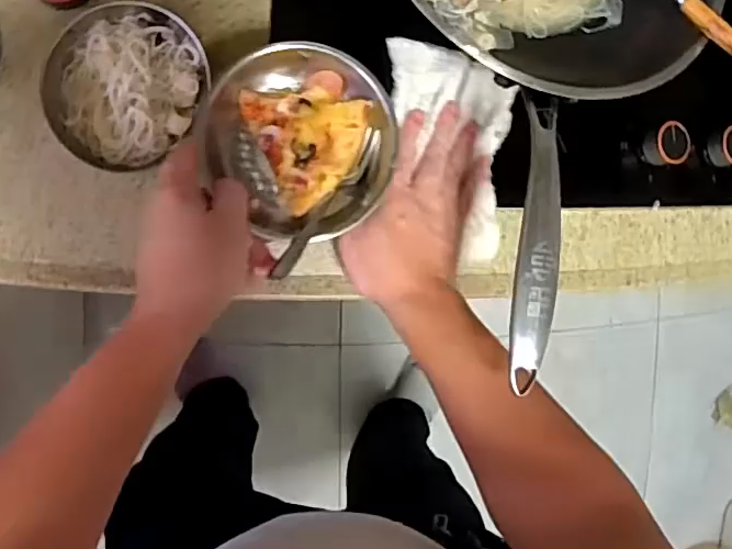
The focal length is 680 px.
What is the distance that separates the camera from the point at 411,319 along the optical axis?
500 millimetres

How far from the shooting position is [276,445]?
1.541 m

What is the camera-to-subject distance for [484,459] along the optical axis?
462mm

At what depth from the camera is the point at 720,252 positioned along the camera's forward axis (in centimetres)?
66.5

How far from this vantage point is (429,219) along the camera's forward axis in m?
0.535

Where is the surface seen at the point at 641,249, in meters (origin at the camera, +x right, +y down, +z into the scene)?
(0.273, -0.016, 0.637)

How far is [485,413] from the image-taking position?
1.543 ft

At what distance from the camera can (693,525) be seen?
171.0 cm

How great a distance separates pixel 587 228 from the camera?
0.630 m

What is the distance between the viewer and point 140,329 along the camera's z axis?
371 mm

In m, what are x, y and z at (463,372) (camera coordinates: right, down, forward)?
(0.070, 0.072, 0.482)

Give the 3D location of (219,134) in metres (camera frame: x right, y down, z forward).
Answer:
(-0.103, -0.097, 0.461)
